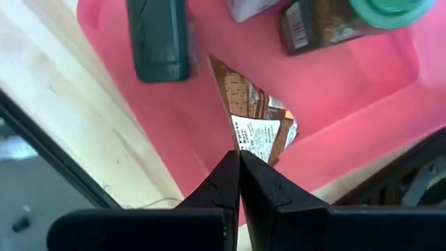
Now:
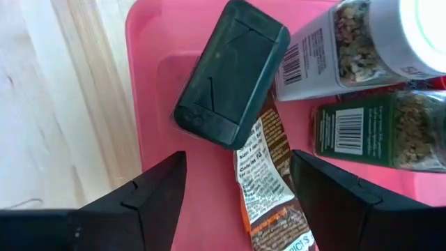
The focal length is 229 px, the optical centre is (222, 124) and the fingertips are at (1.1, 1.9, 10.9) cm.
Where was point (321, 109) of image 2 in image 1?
[280, 14]
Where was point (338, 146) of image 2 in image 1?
[295, 42]
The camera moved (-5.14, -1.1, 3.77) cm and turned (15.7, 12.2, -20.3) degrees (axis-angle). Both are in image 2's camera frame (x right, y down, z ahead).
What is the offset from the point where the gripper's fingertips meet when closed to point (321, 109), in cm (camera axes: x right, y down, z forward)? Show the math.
Match in image 1: (280, 14)
Lens distortion: small
Without the rotation = (280, 14) rotated by (-15.7, -12.2, 20.3) degrees = (248, 101)
Shift in x = 248 − 321 = -73 px
Pixels from centre = 248 − 222 = 26 px
Depth = (focal length × move right − pixels from centre × move ahead) ÷ shift = (229 × (-5.14) − 26 × 3.77) ÷ (-73) = (-1177.06 − 98.02) ÷ (-73) = -1275.08 ÷ (-73) = 17.5 cm
Right of the camera = (x − centre x) × depth ÷ focal length = (321 − 222) × 17.5 ÷ 229 = 7.6 cm
Down from the camera = (y − centre y) × depth ÷ focal length = (109 − 124) × 17.5 ÷ 229 = -1.1 cm
Offset = (right, down, depth) − fingertips = (7.6, -1.1, 17.5) − (1.1, 1.9, 10.9) = (6.5, -3.0, 6.6) cm
If I closed now, would that point be between the fingertips? no
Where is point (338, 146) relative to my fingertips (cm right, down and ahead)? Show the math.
Match in image 1: (295, 42)
Lens distortion: small
Without the rotation = (295, 42) rotated by (-15.7, -12.2, 20.3) degrees = (254, 128)
Shift in x = 254 − 338 = -84 px
Pixels from centre = 254 − 222 = 32 px
Depth = (focal length × move right − pixels from centre × move ahead) ÷ shift = (229 × (-5.14) − 32 × 3.77) ÷ (-84) = (-1177.06 − 120.64) ÷ (-84) = -1297.7 ÷ (-84) = 15.4 cm
Right of the camera = (x − centre x) × depth ÷ focal length = (338 − 222) × 15.4 ÷ 229 = 7.8 cm
Down from the camera = (y − centre y) × depth ÷ focal length = (146 − 124) × 15.4 ÷ 229 = 1.5 cm
Offset = (right, down, depth) − fingertips = (7.8, 1.5, 15.4) − (1.1, 1.9, 10.9) = (6.7, -0.4, 4.5) cm
If I closed now, would that point be between the fingertips? no
